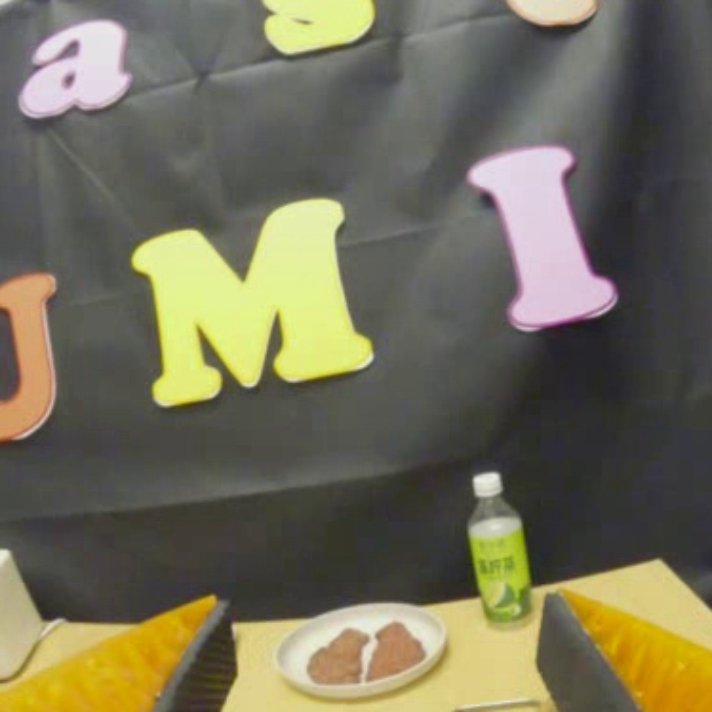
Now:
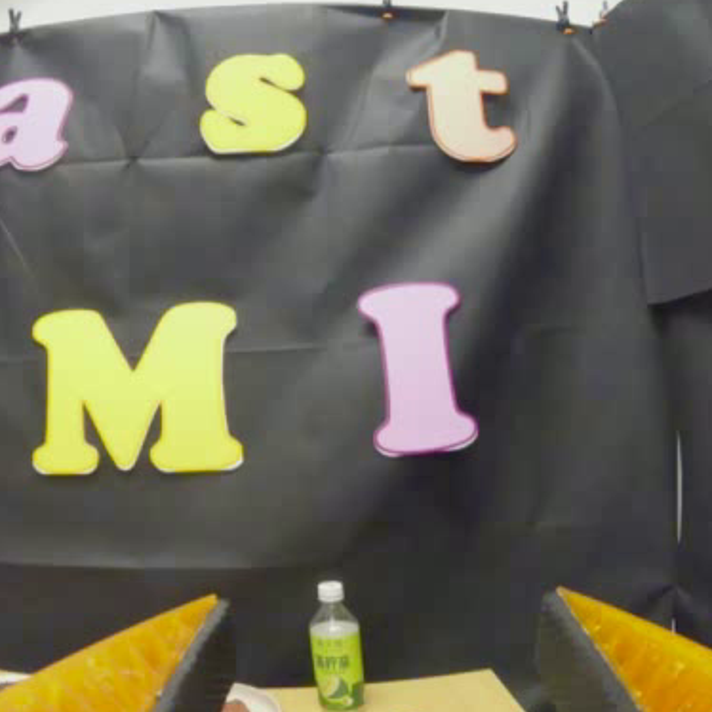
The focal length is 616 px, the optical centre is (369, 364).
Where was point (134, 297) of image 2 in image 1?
[231, 209]
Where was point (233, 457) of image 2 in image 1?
[362, 355]
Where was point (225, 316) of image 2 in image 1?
[331, 211]
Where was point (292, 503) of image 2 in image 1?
[432, 395]
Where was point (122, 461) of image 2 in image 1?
[247, 378]
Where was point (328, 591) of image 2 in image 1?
[484, 484]
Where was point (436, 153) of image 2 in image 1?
[517, 21]
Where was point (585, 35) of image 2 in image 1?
out of view
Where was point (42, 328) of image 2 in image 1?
[141, 257]
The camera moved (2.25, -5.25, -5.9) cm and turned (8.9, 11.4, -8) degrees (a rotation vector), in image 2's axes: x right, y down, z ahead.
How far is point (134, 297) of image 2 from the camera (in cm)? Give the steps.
In image 1: (231, 209)
Lens distortion: too large to triangulate
Depth ≈ 101.8 cm
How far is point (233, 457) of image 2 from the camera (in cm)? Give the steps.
In image 1: (362, 355)
Lens distortion: too large to triangulate
Depth ≈ 97.9 cm
